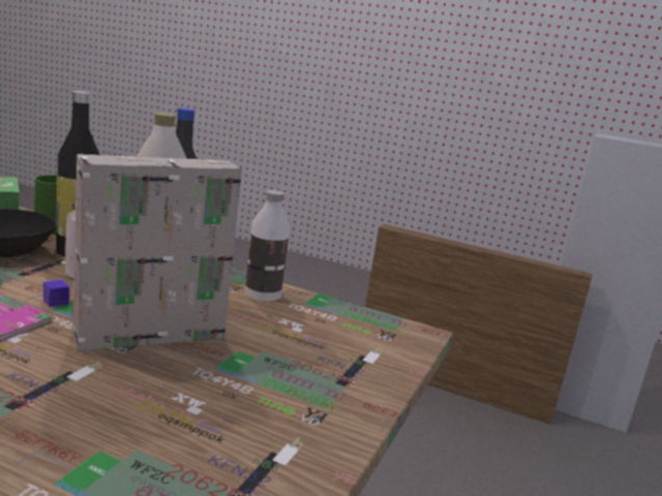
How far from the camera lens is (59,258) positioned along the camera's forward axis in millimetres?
1205

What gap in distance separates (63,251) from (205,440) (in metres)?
0.63

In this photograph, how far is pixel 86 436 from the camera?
720 mm

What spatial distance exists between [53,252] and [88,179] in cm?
46.9

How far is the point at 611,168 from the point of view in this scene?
232.0 centimetres

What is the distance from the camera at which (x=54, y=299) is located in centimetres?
100.9

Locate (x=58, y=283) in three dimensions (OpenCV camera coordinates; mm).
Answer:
(-426, 56, 1022)

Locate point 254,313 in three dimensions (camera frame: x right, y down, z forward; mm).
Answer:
(-126, 109, 1101)

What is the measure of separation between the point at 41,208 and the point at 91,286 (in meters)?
0.52

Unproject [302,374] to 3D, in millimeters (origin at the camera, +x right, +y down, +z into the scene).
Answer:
(-40, 177, 927)

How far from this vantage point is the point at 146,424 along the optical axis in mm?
759

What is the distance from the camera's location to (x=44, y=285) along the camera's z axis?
1.01 m

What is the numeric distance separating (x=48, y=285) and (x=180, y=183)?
0.30 metres

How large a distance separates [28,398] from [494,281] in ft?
6.29

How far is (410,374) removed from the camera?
0.98m

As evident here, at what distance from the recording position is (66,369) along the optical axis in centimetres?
84.5

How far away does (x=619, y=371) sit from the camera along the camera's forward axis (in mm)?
2464
